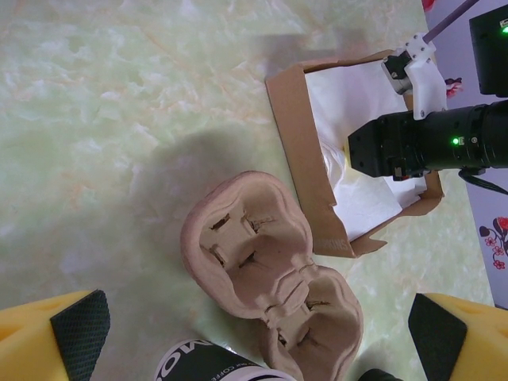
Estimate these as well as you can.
If this picture were rotated 90 degrees clockwise, which of the paper cup located at (202, 363) or the brown pulp cup carrier located at (266, 270) would be further left?
a: the brown pulp cup carrier b: the paper cup
=> b
If someone viewed this photo upside down, would the brown pulp cup carrier located at (266, 270) look lower than the paper cup located at (202, 363) to them?
a: no b: yes
=> b
